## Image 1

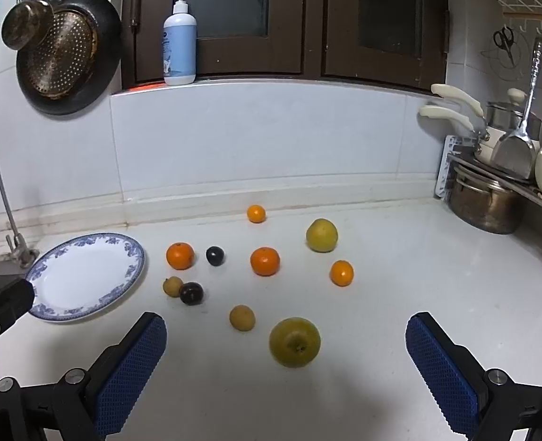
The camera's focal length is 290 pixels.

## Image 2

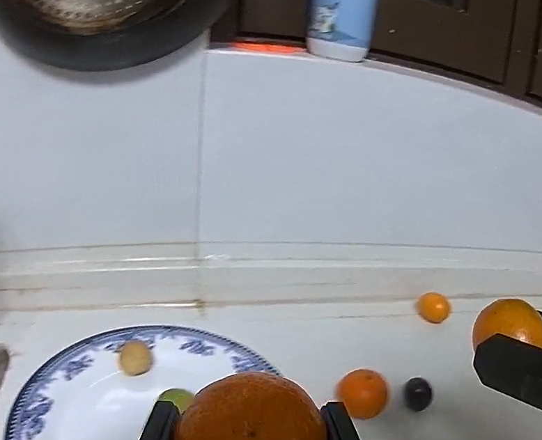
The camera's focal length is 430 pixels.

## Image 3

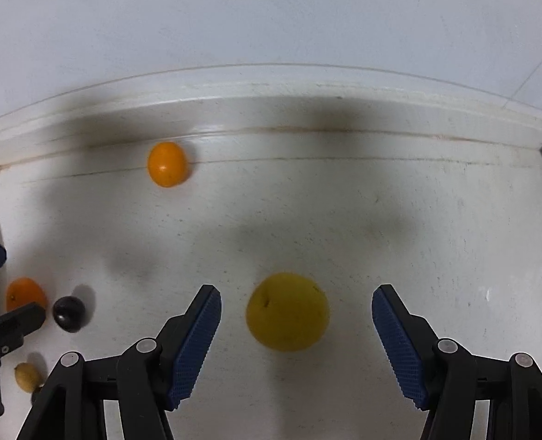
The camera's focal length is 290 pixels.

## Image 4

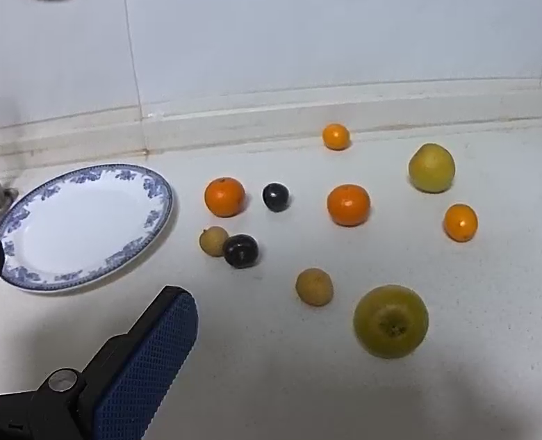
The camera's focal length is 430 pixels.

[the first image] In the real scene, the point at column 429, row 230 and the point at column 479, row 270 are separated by 141 mm, point to point.
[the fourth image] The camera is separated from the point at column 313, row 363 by 280 mm.
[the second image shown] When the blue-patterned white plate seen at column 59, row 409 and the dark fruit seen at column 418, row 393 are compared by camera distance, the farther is the dark fruit.
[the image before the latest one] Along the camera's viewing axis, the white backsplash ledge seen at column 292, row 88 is 199 mm out.
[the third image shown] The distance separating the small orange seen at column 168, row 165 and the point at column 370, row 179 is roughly 162 mm.
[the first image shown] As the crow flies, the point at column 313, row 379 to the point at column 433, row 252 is 322 mm.
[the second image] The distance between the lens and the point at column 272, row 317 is 419 mm.
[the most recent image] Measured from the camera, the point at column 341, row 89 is 536 mm away.
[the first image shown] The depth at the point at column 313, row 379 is 246 mm.
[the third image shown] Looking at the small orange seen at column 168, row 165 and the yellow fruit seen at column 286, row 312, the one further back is the small orange.
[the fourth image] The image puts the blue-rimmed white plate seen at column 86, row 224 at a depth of 433 mm.
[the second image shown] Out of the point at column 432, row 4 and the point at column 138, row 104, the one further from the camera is the point at column 432, row 4.
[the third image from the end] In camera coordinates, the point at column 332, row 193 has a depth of 419 mm.
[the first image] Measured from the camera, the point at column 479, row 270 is 387 mm away.
